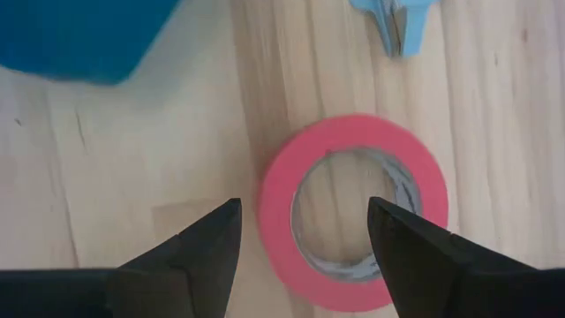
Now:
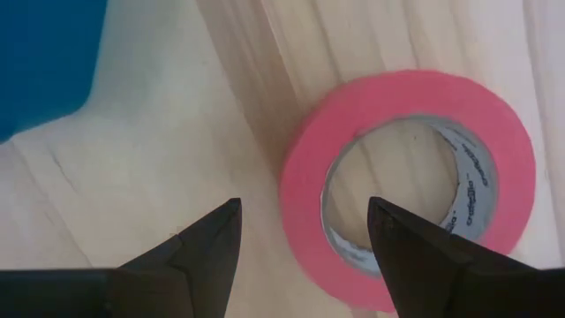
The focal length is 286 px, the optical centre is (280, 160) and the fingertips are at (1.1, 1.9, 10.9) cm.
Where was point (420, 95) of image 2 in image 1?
[377, 134]
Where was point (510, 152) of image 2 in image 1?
[432, 190]
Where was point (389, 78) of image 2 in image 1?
[358, 115]
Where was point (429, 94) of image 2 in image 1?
[383, 135]
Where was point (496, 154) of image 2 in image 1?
[423, 190]
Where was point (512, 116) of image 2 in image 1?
[435, 163]
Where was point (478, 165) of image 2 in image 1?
[410, 199]
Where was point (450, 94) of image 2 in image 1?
[397, 138]
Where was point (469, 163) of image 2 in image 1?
[404, 197]
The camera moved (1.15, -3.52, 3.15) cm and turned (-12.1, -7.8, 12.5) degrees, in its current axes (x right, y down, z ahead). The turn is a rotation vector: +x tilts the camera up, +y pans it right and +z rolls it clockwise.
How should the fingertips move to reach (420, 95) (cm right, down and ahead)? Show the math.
Same point in image 1: (377, 134)
Lens distortion: small
Without the rotation = (377, 134) rotated by (12.1, 7.8, -12.5) degrees = (413, 40)
Disparity in y = 40 − 95 = -55 px
Pixels from centre = 40 − 160 = -120 px
Depth = (focal length × move down − pixels from centre × move ahead) ÷ disparity = (286 × (-3.52) − (-120) × 3.15) ÷ (-55) = (-1006.72 − (-378)) ÷ (-55) = -628.72 ÷ (-55) = 11.4 cm
Right of the camera = (x − centre x) × depth ÷ focal length = (420 − 280) × 11.4 ÷ 286 = 5.6 cm
Down from the camera = (y − centre y) × depth ÷ focal length = (95 − 160) × 11.4 ÷ 286 = -2.6 cm
Offset = (right, down, depth) − fingertips = (5.6, -2.6, 11.4) − (1.1, 1.9, 10.9) = (4.5, -4.5, 0.5) cm
Between the fingers? no
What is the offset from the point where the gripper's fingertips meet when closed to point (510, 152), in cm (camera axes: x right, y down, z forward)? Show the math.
Same point in image 1: (432, 190)
Lens distortion: small
Without the rotation = (432, 190) rotated by (12.1, 7.8, -12.5) degrees = (485, 88)
Disparity in y = 88 − 152 = -64 px
Pixels from centre = 88 − 160 = -72 px
Depth = (focal length × move down − pixels from centre × move ahead) ÷ disparity = (286 × (-3.52) − (-72) × 3.15) ÷ (-64) = (-1006.72 − (-226.8)) ÷ (-64) = -779.92 ÷ (-64) = 12.2 cm
Right of the camera ≈ 10.0 cm
Down from the camera ≈ -0.4 cm
Offset = (right, down, depth) − fingertips = (10.0, -0.4, 12.2) − (1.1, 1.9, 10.9) = (8.9, -2.3, 1.3) cm
Between the fingers? no
